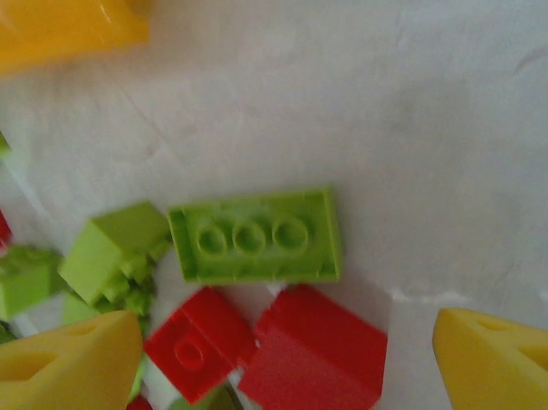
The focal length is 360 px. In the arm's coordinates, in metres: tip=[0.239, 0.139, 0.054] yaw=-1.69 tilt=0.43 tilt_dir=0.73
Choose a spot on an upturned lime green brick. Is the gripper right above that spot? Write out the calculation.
Upturned lime green brick: pixel (257, 236)
Going straight down, the gripper lands at: (315, 280)
Gap right in the picture ≈ -0.023 m
Gap up in the picture ≈ 0.012 m
Picture right, in the arm's axes = (cos(yaw), sin(yaw)) = (cos(-1.69), sin(-1.69)) = (-0.119, -0.993)
Picture up, in the arm's axes = (-sin(yaw), cos(yaw)) = (0.993, -0.119)
Move = gap right × picture right + gap up × picture up = -0.023 × (-0.119, -0.993) + 0.012 × (0.993, -0.119) = (0.015, 0.021) m
New position = tip + move = (0.239, 0.139) + (0.015, 0.021) = (0.254, 0.160) m
Distance to move = √(0.015² + 0.021²) = 0.026 m
Lined up (within 0.02 m)? 0.026 ≥ 0.02, so no
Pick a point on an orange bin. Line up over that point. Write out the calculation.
Orange bin: pixel (67, 12)
Going straight down, the gripper lands at: (315, 280)
Gap right in the picture ≈ -0.069 m
Gap up in the picture ≈ 0.086 m
Picture right, in the arm's axes = (cos(yaw), sin(yaw)) = (cos(-1.69), sin(-1.69)) = (-0.119, -0.993)
Picture up, in the arm's axes = (-sin(yaw), cos(yaw)) = (0.993, -0.119)
Move = gap right × picture right + gap up × picture up = -0.069 × (-0.119, -0.993) + 0.086 × (0.993, -0.119) = (0.094, 0.058) m
New position = tip + move = (0.239, 0.139) + (0.094, 0.058) = (0.333, 0.197) m
Distance to move = √(0.094² + 0.058²) = 0.110 m
Lined up already (within 0.02 m)? 0.110 ≥ 0.02, so no
